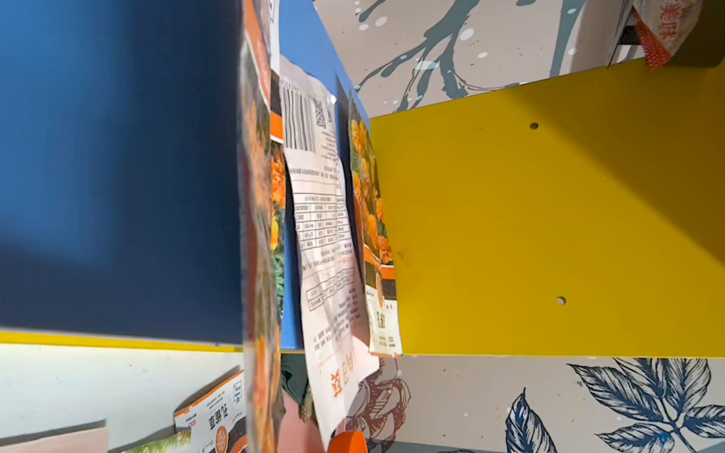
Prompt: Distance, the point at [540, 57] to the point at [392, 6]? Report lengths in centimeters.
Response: Looks like 22.9 cm.

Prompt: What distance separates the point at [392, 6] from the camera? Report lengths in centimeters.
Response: I'd say 53.9 cm.

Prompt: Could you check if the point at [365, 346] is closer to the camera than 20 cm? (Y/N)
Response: N

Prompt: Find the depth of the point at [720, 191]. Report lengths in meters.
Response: 0.358 m.

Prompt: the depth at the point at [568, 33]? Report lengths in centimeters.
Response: It's 62.1 cm away.

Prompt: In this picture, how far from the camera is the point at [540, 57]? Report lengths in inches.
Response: The camera is 26.0 in from the point at [540, 57].

